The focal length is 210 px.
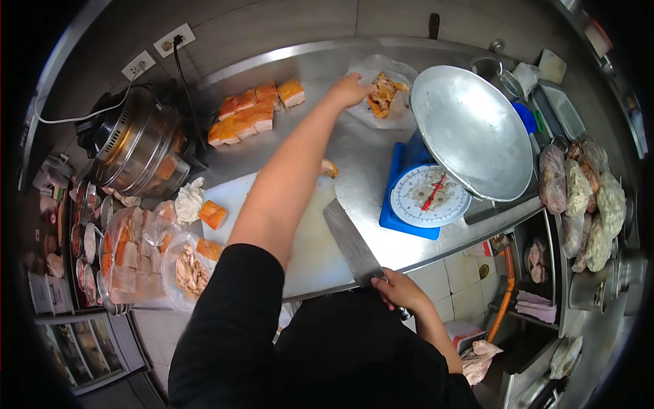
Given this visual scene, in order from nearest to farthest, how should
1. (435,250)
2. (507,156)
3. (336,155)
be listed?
1. (507,156)
2. (435,250)
3. (336,155)

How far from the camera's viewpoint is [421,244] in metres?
0.55

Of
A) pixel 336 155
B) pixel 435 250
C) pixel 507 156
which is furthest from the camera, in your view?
pixel 336 155

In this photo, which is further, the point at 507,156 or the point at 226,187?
the point at 226,187

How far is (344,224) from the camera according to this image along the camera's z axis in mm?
484

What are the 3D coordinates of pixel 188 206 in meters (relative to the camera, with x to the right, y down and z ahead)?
(-0.427, 0.000, 0.500)

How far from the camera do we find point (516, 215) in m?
0.57

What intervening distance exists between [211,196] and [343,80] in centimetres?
48.4

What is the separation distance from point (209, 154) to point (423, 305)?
0.74 metres

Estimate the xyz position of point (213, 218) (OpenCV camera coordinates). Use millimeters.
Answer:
(-319, 29, 480)

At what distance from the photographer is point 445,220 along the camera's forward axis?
495mm

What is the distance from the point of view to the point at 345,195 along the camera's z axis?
1.875 ft

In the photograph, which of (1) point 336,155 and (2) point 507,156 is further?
(1) point 336,155

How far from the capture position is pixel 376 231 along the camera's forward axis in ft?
1.82

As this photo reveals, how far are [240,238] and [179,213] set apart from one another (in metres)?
0.46

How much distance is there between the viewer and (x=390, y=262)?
533mm

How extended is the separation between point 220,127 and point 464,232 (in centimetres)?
84.0

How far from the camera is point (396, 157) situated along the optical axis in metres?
0.58

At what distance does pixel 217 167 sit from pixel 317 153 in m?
0.48

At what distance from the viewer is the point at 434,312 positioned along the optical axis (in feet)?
1.13

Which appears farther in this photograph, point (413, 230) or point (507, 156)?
point (413, 230)

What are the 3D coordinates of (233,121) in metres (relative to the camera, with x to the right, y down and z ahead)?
(-0.315, -0.264, 0.556)

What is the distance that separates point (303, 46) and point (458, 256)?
1.69 m
